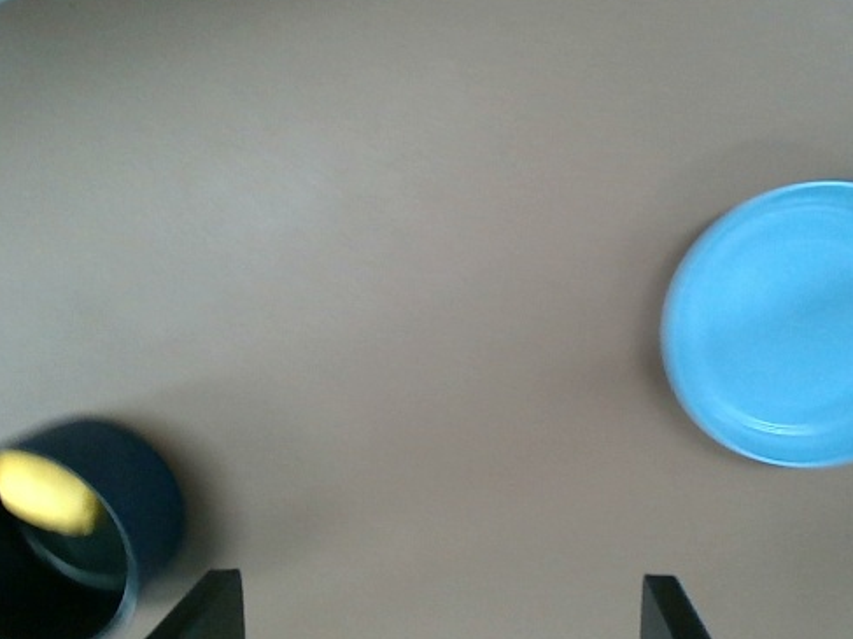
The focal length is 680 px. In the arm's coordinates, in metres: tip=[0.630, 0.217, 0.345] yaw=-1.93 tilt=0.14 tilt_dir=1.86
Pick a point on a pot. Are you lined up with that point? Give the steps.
Pot: pixel (137, 484)
Where the gripper would land: (527, 326)
Offset right in the image ≈ -0.294 m
Offset up in the image ≈ -0.116 m
Image right, in the arm's axes = (cos(yaw), sin(yaw)) = (cos(-1.93), sin(-1.93)) = (-0.352, -0.936)
Image up, in the arm's axes = (-sin(yaw), cos(yaw)) = (0.936, -0.352)
Move = offset right × image right + offset up × image up = -0.294 × (-0.352, -0.936) + (-0.116) × (0.936, -0.352) = (-0.005, 0.316) m
New position = tip + move = (0.630, 0.217) + (-0.005, 0.316) = (0.625, 0.533) m
Length of the move = √((-0.005)² + 0.316²) = 0.316 m
Lined up (within 0.02 m)? 0.316 ≥ 0.02, so no
